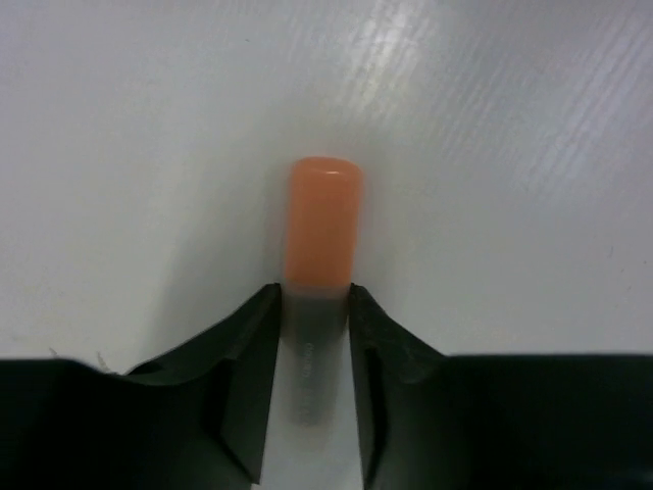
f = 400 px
Prompt: Now determine: the point at column 100, row 62 or the point at column 578, row 332, which is farther from the camera?
Response: the point at column 578, row 332

Prompt: Can you tell me whether the point at column 301, row 397 or the point at column 103, row 27 is closer to the camera?
Response: the point at column 103, row 27

Prompt: How far does the point at column 606, row 339 lie from the point of view of this shot, in millimetres?
Response: 154 mm

Prompt: How much farther than the point at column 605, row 111 is the point at column 131, row 347 from the camera, in millimetres?
Response: 23 mm

Prompt: Estimate the real-world distance between the point at column 606, row 339 and the point at column 605, row 111. Give it in millimetres.
Response: 86 mm

